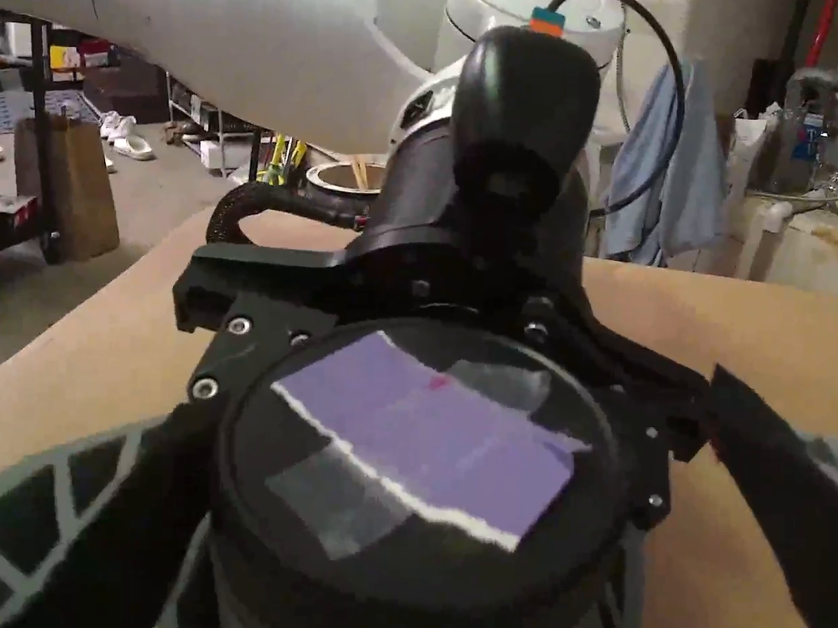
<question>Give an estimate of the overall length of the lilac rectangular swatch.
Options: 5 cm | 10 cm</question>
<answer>5 cm</answer>
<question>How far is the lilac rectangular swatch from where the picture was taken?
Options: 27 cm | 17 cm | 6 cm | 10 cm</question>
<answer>10 cm</answer>
